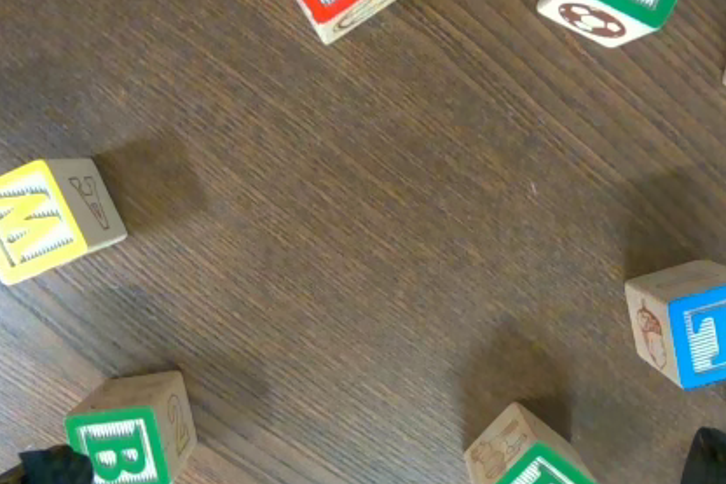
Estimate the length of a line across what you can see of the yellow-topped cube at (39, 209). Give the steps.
Physical span ~ 3.0 cm
Edge pixels: (21, 168), (63, 262)
Span in the image = sqrt((63 - 21)**2 + (262 - 168)**2) = 103 px
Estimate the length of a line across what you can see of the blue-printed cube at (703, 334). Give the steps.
Physical span ~ 4.2 cm
Edge pixels: (689, 262), (713, 382)
Span in the image = sqrt((713 - 689)**2 + (382 - 262)**2) = 122 px
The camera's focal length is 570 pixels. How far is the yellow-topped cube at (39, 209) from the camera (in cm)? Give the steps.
Distance from the camera = focal length * physical span / span in the image = 570 * 3.0 / 103 = 16.6 cm
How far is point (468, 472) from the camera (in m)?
0.220
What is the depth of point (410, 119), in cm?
19.3
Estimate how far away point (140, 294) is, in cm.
20.5
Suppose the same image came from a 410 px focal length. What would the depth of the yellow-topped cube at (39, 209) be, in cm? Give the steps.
Distance from the camera = focal length * physical span / span in the image = 410 * 3.0 / 103 = 11.9 cm
